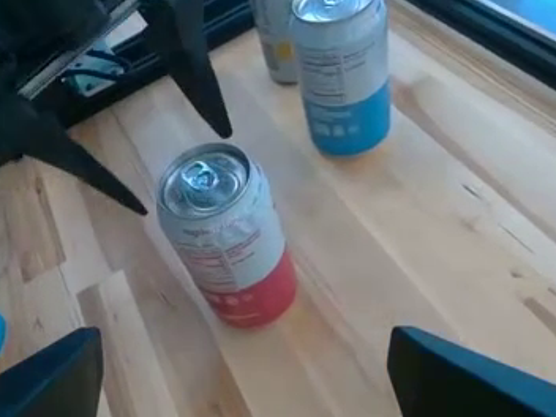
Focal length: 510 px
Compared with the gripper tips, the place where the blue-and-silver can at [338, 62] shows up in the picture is higher.
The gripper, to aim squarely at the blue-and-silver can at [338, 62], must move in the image up.
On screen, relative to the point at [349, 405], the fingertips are higher.
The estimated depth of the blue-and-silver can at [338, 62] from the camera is 339 mm.
